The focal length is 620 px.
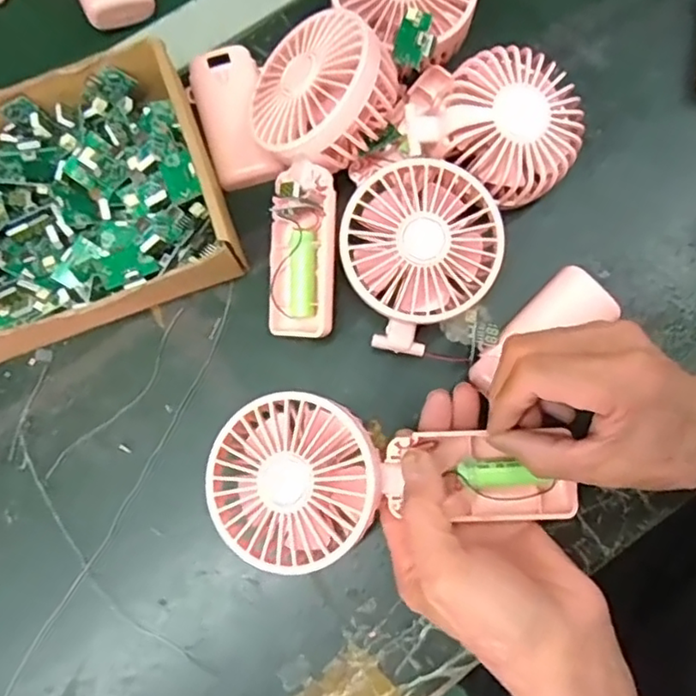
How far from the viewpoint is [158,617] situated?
1.148 ft

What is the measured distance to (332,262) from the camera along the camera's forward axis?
35.1 cm

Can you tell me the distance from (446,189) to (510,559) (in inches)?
8.13

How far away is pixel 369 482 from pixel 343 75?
0.698ft

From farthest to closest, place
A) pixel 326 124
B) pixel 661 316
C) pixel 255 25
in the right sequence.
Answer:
pixel 255 25 → pixel 661 316 → pixel 326 124

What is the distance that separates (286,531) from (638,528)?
0.195 metres

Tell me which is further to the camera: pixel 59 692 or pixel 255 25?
pixel 255 25

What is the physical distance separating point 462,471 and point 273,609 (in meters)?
0.133

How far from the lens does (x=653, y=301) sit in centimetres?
37.4

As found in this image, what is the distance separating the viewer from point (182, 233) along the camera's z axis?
36.8cm

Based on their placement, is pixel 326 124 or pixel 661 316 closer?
pixel 326 124

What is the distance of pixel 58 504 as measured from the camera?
0.364 metres

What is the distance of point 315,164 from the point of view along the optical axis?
351 mm

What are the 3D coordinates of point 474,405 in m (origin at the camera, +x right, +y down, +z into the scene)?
(0.067, 0.031, 0.327)

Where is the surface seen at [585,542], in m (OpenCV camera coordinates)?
(0.133, 0.109, 0.344)

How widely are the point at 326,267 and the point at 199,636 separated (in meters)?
0.216

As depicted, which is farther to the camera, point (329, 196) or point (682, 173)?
point (682, 173)

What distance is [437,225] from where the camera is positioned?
1.100 feet

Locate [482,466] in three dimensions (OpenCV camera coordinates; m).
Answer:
(0.069, 0.061, 0.317)

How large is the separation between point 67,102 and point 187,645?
32.4cm

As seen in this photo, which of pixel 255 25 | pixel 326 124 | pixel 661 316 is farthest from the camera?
pixel 255 25

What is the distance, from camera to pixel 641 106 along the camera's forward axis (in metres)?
0.394

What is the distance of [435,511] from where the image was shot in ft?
0.926
